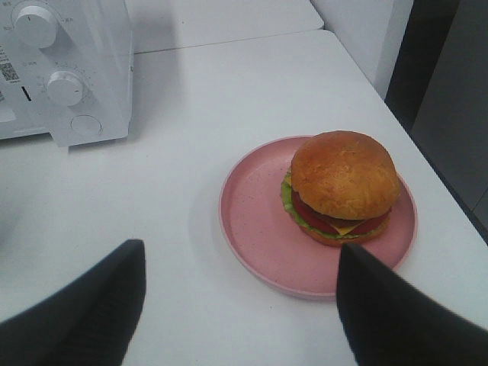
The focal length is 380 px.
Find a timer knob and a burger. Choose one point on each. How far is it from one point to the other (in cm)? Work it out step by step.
Timer knob: pixel (65, 87), depth ≈ 42.3 cm
Burger: pixel (341, 183), depth ≈ 34.3 cm
Gap in the image plane ≈ 30.2 cm
Depth gap = 42.3 - 34.3 = 8.0 cm
Distance = sqrt(gap in the image plane^2 + depth gap^2) = sqrt(30.2^2 + 8.0^2) = 31.2 cm
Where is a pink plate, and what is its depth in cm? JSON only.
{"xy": [268, 243], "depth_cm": 40.0}
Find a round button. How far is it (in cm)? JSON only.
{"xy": [34, 23], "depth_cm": 36.9}
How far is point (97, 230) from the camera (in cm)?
42.9
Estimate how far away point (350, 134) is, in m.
0.373
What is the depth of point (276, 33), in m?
0.701
